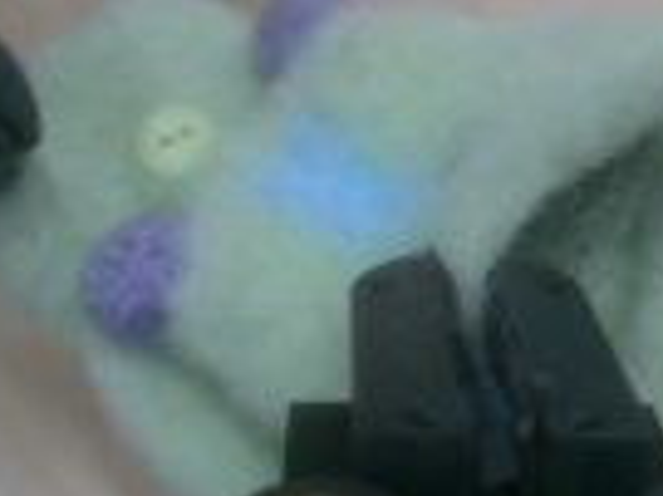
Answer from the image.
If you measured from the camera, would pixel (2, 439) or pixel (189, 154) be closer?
Pixel (189, 154).
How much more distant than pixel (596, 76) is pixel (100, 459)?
7 cm.
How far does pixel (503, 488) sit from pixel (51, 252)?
6 cm.
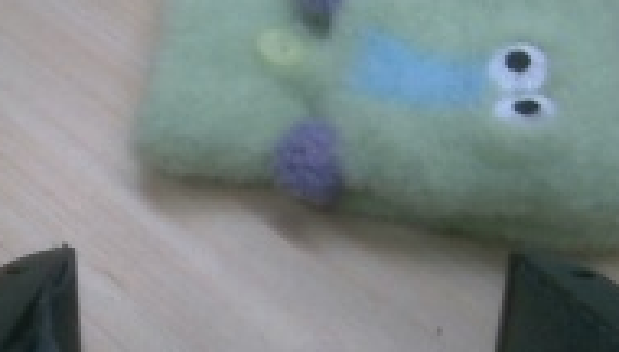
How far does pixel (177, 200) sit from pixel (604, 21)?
9 cm.
